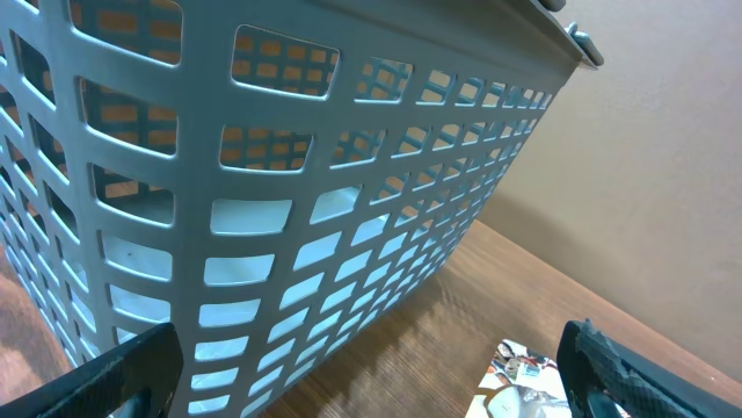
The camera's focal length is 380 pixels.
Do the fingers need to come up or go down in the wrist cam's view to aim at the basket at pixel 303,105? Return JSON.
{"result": "up"}
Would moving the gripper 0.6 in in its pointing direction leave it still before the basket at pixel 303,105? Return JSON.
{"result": true}
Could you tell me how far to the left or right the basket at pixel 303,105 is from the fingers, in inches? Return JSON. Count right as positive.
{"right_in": -0.7}
